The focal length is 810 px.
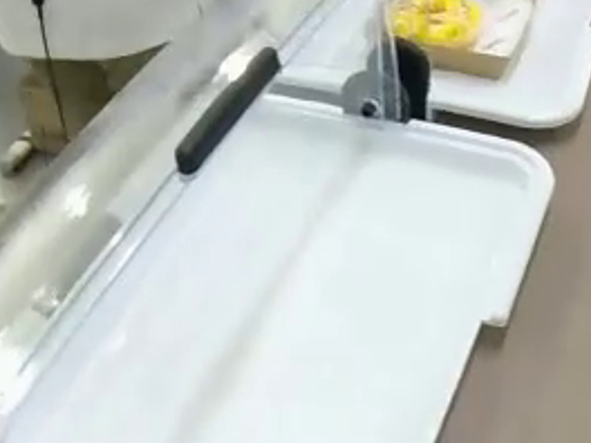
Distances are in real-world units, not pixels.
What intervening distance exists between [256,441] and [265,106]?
313mm

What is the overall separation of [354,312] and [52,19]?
27.97 inches

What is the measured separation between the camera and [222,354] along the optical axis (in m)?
0.525

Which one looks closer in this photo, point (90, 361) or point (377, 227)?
point (90, 361)

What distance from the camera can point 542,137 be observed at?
2.158 ft

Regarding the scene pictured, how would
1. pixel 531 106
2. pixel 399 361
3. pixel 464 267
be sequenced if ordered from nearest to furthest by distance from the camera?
pixel 399 361, pixel 464 267, pixel 531 106

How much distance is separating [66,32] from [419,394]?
77.7 centimetres

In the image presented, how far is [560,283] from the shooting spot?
54.5 centimetres

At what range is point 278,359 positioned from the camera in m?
0.518

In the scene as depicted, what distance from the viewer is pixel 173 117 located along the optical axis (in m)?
0.402

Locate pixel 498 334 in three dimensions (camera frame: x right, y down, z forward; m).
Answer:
(0.133, 0.074, 0.520)

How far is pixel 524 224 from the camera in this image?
1.839 ft

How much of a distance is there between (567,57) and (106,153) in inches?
19.04

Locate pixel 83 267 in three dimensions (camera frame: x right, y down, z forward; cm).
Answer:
(-9.1, 1.8, 33.9)

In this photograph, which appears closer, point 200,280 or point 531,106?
point 200,280

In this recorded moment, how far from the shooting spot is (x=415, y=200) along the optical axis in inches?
23.68

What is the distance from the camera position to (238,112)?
0.387 m

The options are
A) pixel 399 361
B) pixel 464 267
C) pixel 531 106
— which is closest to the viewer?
pixel 399 361

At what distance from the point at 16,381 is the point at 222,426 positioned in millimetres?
202

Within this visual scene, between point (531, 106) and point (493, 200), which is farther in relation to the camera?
point (531, 106)

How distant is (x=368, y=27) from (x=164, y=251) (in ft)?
0.743

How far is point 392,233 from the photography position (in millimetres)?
581

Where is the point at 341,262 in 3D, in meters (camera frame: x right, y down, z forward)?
(0.032, 0.029, 0.570)
